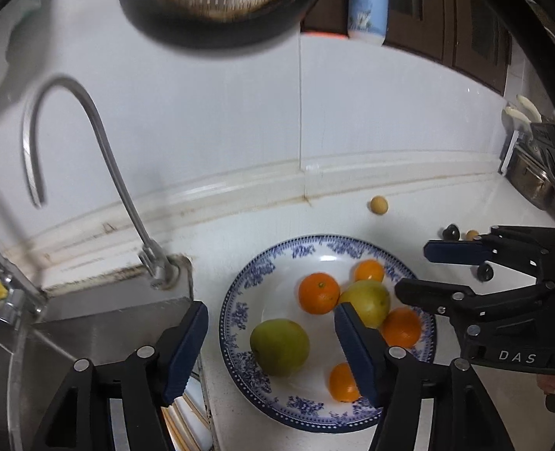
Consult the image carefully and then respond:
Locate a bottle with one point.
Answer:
[367,8]

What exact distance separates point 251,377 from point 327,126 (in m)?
0.32

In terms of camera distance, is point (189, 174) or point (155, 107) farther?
point (189, 174)

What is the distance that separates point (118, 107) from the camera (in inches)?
8.31

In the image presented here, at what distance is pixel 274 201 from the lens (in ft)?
1.17

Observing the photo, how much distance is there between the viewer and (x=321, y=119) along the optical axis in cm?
30.9

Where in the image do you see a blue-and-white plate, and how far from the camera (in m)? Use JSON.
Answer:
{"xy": [235, 314], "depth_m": 0.215}

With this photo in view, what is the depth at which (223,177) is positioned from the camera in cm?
32.3

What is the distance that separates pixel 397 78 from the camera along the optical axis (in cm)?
28.6

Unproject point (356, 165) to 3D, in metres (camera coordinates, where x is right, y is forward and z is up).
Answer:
(0.130, 0.369, 0.100)

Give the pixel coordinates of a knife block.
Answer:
(512, 149)

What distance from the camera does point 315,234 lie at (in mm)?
312

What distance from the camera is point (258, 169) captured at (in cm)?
33.2

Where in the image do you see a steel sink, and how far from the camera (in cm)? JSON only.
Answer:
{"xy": [92, 329], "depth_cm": 21.7}

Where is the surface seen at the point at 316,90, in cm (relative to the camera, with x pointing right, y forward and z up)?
(5.2, 27.7, 18.0)

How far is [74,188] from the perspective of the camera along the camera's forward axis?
244 mm

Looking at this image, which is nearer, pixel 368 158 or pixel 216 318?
pixel 216 318

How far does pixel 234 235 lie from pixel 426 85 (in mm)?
411

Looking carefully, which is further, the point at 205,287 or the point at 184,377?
the point at 205,287

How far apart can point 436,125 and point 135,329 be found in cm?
59.5

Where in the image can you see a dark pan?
(216,11)

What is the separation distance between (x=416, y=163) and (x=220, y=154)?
1.164ft
